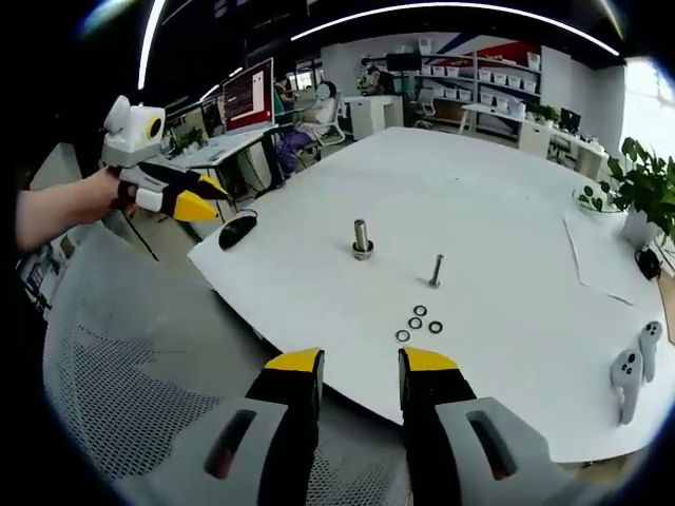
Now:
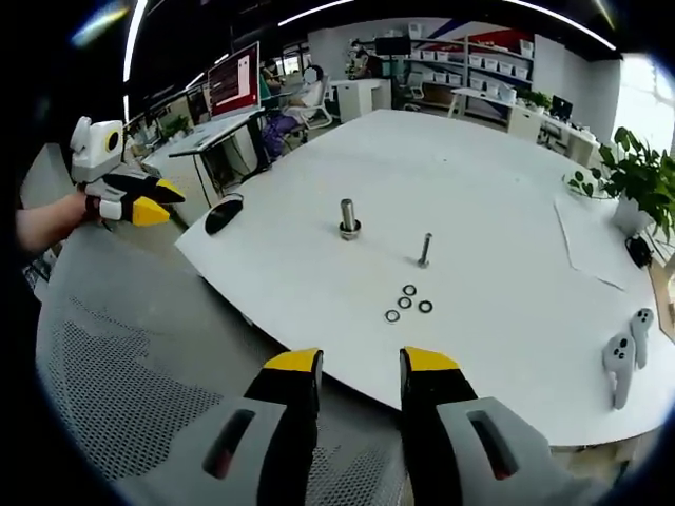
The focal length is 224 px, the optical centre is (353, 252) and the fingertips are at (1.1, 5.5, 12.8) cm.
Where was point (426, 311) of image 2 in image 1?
[436, 331]
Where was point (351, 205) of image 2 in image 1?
[364, 225]
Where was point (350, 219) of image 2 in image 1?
[363, 240]
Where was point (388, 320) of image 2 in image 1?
[399, 341]
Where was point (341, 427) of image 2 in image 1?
[344, 441]
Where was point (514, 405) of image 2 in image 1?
[514, 408]
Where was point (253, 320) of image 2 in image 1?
[264, 335]
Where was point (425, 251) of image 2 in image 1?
[436, 272]
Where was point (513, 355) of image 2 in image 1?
[520, 372]
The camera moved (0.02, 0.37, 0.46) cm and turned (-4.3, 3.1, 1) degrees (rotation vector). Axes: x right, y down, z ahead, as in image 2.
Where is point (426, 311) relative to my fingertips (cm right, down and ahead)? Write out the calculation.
In image 1: (436, 331)
Lens distortion: small
Without the rotation = (436, 331) rotated by (4.3, -3.1, -1) degrees = (422, 310)
Disparity in x = 422 - 426 = -4 px, too small to triangulate
Depth by eye ≈ 26.8 cm
Right of the camera ≈ 9.4 cm
Down from the camera ≈ 7.6 cm
From the fingertips = (right, down, depth) - fingertips = (9.4, 7.6, 26.8) - (1.1, 5.5, 12.8) = (8.3, 2.1, 14.0) cm
Between the fingers? no
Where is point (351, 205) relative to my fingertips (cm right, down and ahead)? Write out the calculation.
In image 1: (364, 225)
Lens distortion: small
Without the rotation = (364, 225) rotated by (4.3, -3.1, -1) degrees = (351, 208)
Disparity in y = 208 - 205 = 3 px, too small to triangulate
Depth by eye ≈ 33.2 cm
Right of the camera ≈ -0.2 cm
Down from the camera ≈ -7.1 cm
From the fingertips = (right, down, depth) - fingertips = (-0.2, -7.1, 33.2) - (1.1, 5.5, 12.8) = (-1.3, -12.6, 20.4) cm
Between the fingers? no
